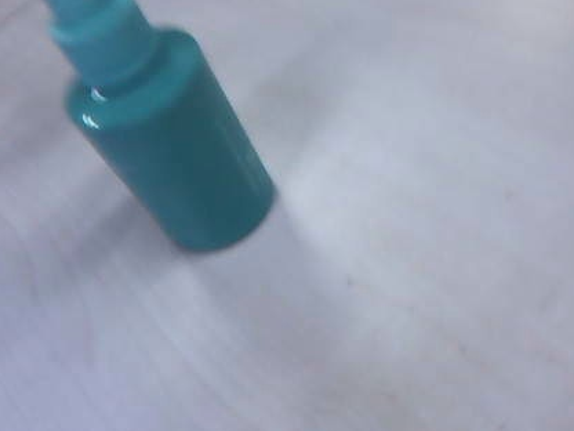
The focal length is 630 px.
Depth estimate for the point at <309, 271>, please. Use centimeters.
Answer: 22.0 cm
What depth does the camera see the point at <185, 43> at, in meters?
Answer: 0.195 m
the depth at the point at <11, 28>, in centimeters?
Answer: 41.7 cm
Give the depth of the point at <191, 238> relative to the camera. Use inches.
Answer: 9.2 in
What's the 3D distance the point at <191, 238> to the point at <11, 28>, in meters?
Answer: 0.264 m
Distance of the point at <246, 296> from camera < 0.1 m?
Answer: no
